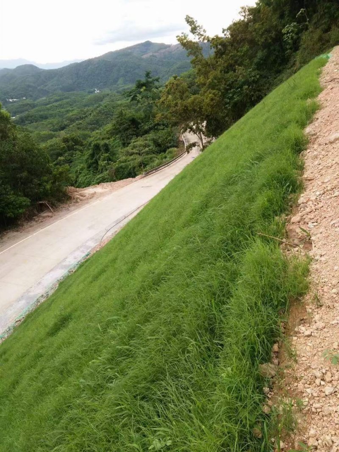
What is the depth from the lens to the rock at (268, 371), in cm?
193.1
